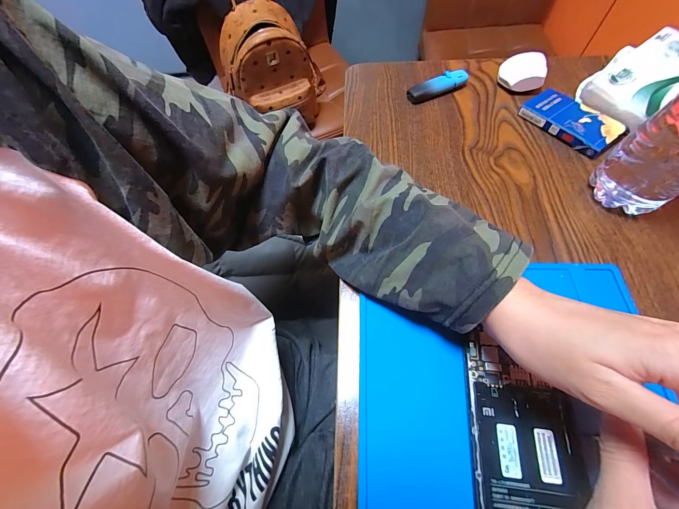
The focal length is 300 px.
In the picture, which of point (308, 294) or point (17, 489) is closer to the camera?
point (17, 489)

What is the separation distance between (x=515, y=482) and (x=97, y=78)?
361 mm

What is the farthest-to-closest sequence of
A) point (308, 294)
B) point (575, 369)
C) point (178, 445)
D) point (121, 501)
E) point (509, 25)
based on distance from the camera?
point (509, 25)
point (308, 294)
point (178, 445)
point (121, 501)
point (575, 369)

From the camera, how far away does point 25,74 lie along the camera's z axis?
14.6 cm

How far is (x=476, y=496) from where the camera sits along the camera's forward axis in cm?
19.1

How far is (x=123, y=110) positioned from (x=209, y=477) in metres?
0.348

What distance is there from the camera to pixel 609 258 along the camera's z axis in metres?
0.275

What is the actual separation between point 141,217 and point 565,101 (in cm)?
46.9

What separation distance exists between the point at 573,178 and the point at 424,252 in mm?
235

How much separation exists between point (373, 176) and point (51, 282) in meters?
0.223

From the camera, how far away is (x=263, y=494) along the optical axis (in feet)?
1.044

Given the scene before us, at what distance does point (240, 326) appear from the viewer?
0.337 meters

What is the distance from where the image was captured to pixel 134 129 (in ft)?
0.630

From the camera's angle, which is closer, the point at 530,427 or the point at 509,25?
the point at 530,427

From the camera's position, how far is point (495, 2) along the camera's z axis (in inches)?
39.92

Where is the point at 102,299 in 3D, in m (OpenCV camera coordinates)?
(-0.162, 0.031, 0.202)

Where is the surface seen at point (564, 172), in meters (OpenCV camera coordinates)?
(0.246, -0.089, 0.323)

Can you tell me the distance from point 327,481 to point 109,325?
0.946 feet

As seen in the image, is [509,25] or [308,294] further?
[509,25]

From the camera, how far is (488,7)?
40.45 inches

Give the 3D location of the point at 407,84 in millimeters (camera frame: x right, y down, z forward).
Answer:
(94, -235, 409)

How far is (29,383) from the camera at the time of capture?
0.154 meters

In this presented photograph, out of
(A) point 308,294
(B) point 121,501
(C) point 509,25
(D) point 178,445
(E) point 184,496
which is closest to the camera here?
(B) point 121,501
